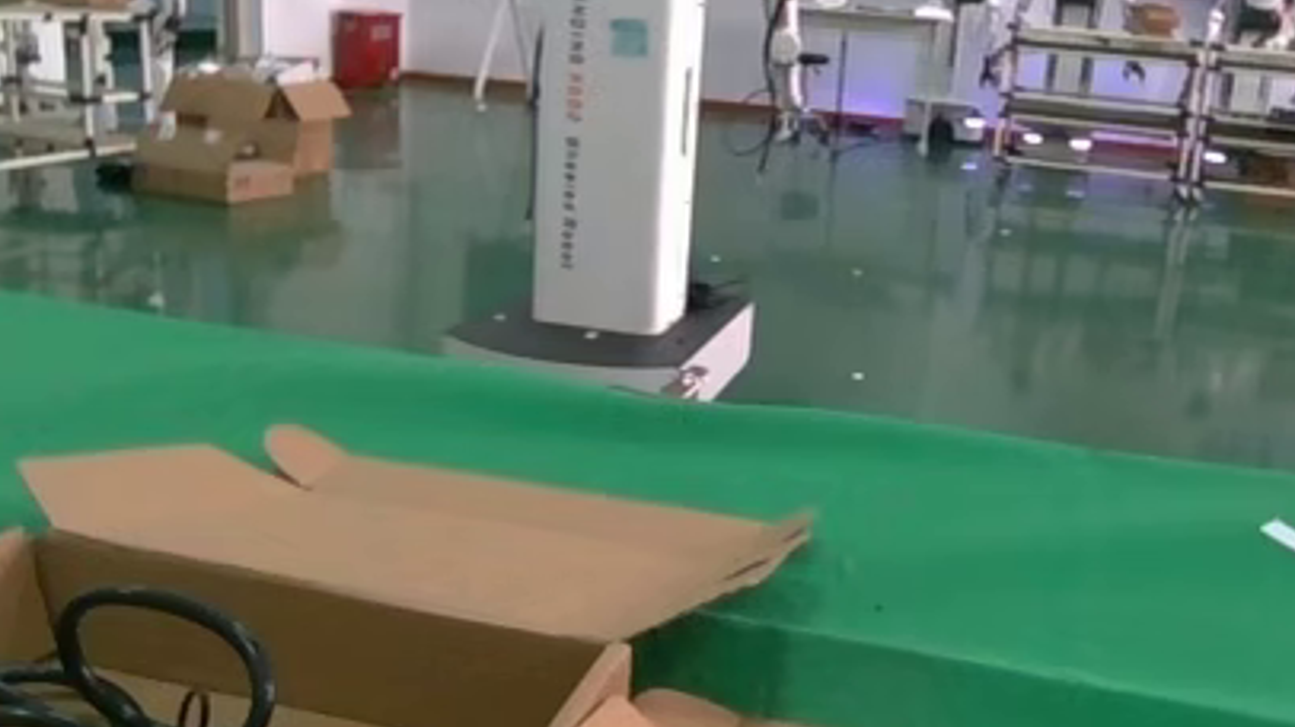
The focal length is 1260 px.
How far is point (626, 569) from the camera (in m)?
0.567
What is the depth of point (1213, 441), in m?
3.030
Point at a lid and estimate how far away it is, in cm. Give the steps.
Position in the image: (476, 546)
Edge pixels: (31, 461), (737, 589)
Span in pixels = √((737 - 31)² + (589 - 461)²) = 718 px
Real span ≈ 31.9 cm
Distance from the camera = focal length · real span / span in pixels = 1260 · 31.9 / 718 = 56.0 cm
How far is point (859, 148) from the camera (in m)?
6.234
